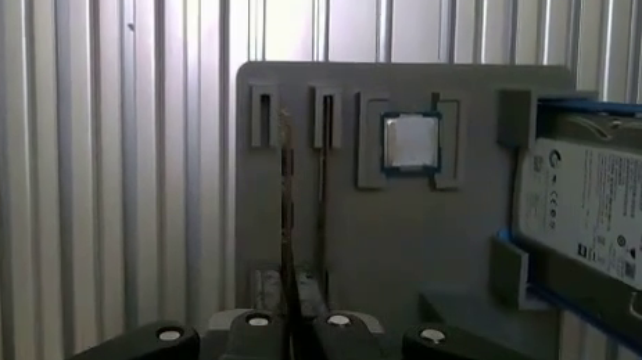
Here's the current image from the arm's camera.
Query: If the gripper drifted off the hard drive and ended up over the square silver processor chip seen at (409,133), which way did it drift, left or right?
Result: left
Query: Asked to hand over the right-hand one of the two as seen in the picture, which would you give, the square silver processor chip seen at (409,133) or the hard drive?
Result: the hard drive
